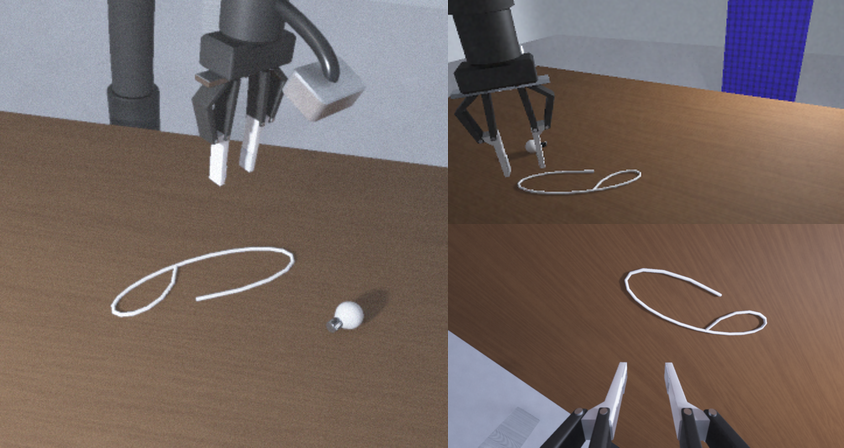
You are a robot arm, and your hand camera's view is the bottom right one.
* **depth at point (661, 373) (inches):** 10
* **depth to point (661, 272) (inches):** 7
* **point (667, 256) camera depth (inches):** 7
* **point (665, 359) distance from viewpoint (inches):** 9
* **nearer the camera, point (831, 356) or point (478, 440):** point (831, 356)
